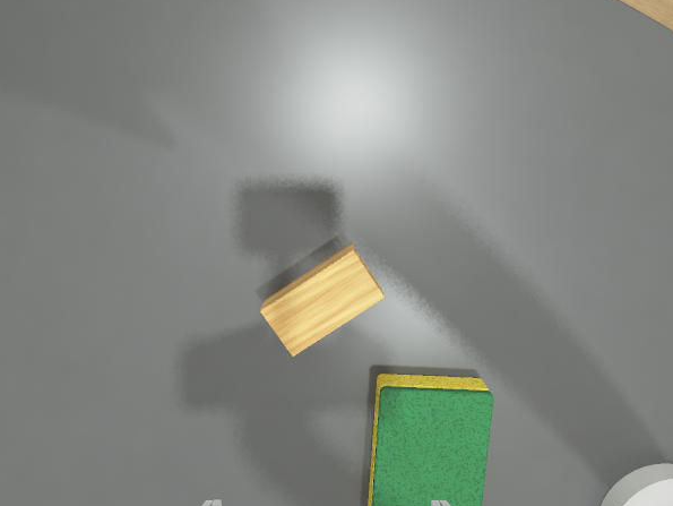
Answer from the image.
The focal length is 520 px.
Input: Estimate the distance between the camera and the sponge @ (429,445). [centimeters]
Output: Approximately 33.9 cm.
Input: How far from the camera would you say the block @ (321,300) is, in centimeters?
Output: Approximately 32.1 cm.
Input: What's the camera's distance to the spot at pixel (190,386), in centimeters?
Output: Approximately 35.6 cm.
